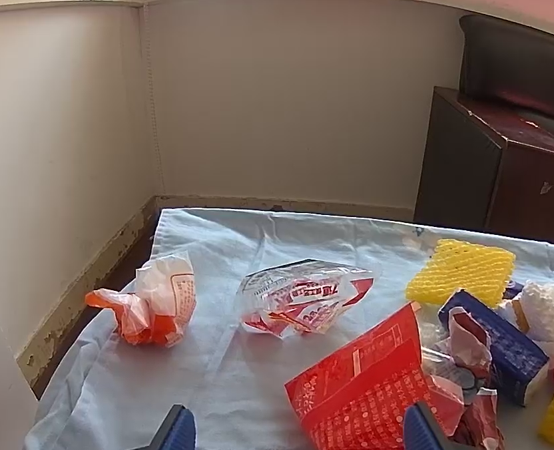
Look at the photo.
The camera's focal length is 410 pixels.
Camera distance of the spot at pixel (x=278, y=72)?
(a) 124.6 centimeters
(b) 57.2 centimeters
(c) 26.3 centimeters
(a)
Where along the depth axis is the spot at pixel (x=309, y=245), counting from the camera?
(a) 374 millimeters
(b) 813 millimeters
(a)
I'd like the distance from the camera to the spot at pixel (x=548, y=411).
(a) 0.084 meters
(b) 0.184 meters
(b)
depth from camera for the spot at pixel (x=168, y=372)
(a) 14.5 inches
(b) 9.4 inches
(b)
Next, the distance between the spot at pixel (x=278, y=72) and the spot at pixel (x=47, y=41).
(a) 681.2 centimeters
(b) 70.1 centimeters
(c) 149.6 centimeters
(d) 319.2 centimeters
(b)
